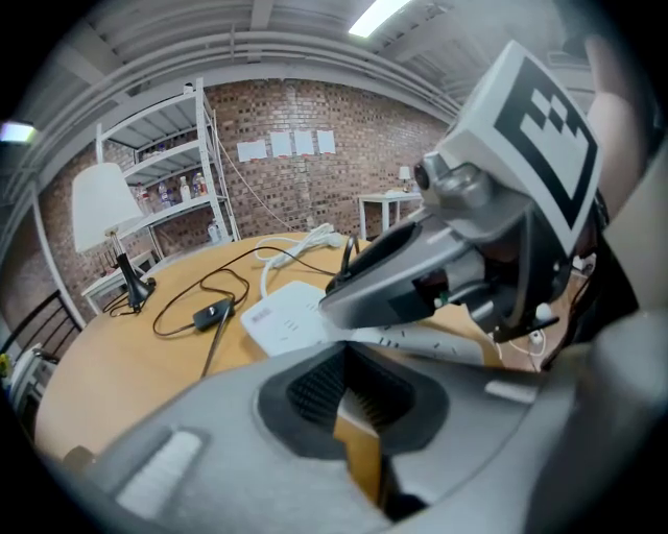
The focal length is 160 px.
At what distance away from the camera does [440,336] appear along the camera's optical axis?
0.103m

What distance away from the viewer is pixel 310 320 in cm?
13.5

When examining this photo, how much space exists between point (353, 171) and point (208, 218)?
172.9 centimetres

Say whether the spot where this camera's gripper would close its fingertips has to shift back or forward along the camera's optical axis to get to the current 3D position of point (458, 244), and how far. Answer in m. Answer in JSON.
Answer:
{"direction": "back", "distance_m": 0.045}

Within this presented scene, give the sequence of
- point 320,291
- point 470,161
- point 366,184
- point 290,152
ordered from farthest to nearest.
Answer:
point 366,184 > point 290,152 > point 320,291 > point 470,161

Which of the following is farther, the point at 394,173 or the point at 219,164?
the point at 394,173

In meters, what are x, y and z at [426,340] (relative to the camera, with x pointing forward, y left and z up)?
(0.103, -0.066, -0.058)

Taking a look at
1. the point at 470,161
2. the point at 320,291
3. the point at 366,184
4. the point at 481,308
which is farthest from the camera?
the point at 366,184

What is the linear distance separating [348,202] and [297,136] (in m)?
0.982

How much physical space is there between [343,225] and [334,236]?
1720 mm

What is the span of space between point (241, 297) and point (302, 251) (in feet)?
0.603

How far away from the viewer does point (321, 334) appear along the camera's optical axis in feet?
0.395

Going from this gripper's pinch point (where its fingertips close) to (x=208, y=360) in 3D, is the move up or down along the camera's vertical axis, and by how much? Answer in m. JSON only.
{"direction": "down", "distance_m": 0.045}

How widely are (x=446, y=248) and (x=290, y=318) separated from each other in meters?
0.134

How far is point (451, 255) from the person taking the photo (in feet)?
0.220

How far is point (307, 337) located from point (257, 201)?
1712 mm

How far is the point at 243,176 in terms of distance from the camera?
1.289 metres

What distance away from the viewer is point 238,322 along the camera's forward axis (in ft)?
0.574

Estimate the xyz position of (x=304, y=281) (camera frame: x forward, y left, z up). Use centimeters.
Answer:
(25.5, 5.8, -2.7)

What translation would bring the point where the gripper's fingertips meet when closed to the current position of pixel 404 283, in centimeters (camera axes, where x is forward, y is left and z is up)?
(-2.8, -2.8, 4.3)

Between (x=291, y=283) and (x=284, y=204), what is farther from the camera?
(x=284, y=204)

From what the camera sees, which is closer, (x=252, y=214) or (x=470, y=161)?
(x=470, y=161)

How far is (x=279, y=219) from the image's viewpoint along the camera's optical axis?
162.1 cm

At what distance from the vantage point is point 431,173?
0.090m

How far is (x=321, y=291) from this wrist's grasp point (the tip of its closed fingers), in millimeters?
72

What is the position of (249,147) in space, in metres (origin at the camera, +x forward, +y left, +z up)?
(1.200, 0.873, 1.155)

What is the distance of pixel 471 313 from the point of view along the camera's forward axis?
0.098 meters
